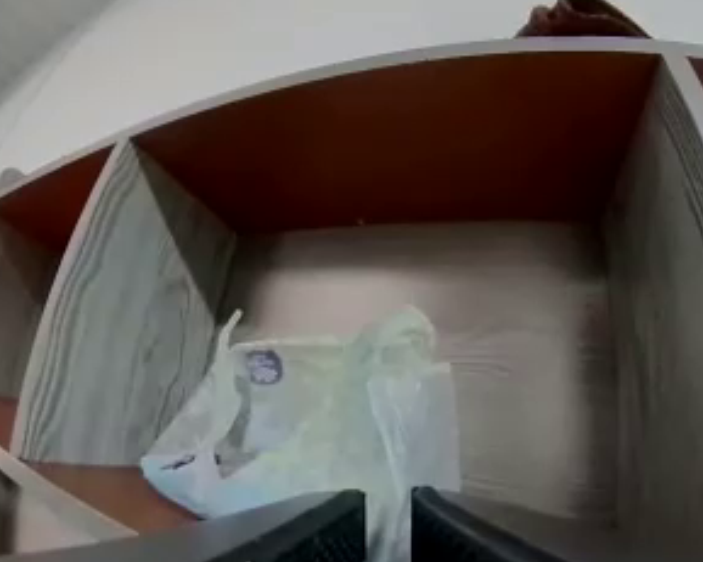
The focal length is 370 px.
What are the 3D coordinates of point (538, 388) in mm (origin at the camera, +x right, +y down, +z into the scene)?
(111, 63, 197)

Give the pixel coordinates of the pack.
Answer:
(300, 424)

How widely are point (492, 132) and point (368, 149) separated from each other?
0.070 metres

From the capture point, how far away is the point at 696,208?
102 millimetres

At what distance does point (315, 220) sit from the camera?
0.941 feet

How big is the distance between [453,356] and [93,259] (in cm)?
22.7

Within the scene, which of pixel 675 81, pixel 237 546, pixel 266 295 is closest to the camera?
pixel 237 546

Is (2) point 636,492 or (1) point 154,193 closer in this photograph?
(2) point 636,492

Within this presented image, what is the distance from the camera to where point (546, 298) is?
217 mm

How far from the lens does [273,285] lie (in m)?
0.290

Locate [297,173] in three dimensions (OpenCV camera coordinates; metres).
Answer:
(-0.035, -0.070, 0.236)

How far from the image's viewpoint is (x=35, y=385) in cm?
15.7

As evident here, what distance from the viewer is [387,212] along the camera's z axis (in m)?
0.263

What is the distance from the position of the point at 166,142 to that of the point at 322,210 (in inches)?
4.60

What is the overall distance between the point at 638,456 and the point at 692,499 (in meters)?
0.056

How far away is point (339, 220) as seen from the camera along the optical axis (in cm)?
28.2

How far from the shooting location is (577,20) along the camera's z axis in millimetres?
125

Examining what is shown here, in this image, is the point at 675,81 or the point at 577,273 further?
the point at 577,273
